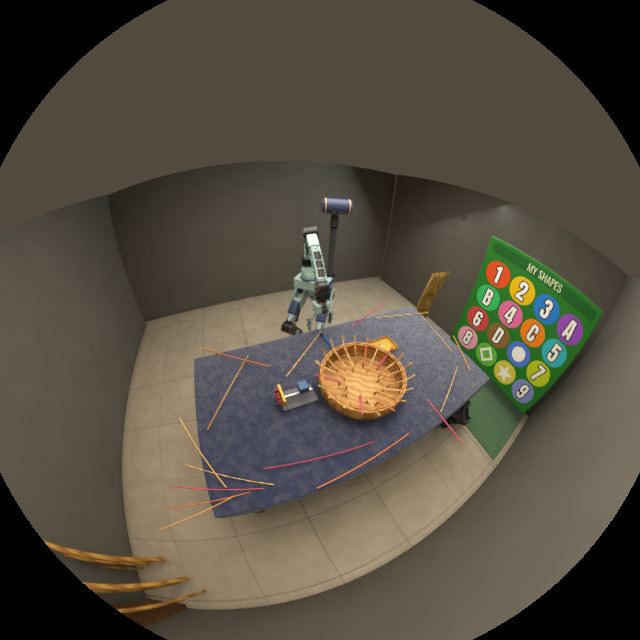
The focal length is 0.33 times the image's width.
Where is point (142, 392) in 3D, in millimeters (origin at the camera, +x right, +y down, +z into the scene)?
(-1787, 730, 1539)

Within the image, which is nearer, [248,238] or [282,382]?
[282,382]

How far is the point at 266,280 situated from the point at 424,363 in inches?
93.51

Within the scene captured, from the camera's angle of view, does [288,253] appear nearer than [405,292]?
Yes

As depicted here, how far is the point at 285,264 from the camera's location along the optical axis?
290.3 centimetres

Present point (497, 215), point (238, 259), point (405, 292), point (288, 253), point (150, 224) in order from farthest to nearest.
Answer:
point (405, 292), point (288, 253), point (238, 259), point (150, 224), point (497, 215)

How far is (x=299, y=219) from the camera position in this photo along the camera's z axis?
8.488 feet

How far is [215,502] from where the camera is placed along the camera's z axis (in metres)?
0.54

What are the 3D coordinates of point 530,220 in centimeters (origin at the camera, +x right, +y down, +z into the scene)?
(200.8, -94.9, 115.8)

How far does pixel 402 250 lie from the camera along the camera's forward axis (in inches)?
118.23

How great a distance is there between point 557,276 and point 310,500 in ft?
8.11

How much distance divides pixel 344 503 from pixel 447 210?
310.5 cm

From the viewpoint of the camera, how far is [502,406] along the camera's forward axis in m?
1.58

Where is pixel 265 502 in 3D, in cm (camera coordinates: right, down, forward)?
(-20.6, 69.0, 58.1)

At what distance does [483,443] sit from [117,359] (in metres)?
3.60

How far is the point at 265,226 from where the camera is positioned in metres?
2.46

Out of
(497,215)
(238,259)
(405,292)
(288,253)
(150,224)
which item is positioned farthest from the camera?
(405,292)

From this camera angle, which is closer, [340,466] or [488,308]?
[340,466]

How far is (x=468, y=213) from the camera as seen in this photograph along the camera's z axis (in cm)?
181.2

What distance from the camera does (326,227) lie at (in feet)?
9.22

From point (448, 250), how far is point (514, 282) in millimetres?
1092

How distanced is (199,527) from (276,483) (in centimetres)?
99.1

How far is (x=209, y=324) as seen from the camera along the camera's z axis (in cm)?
244.6
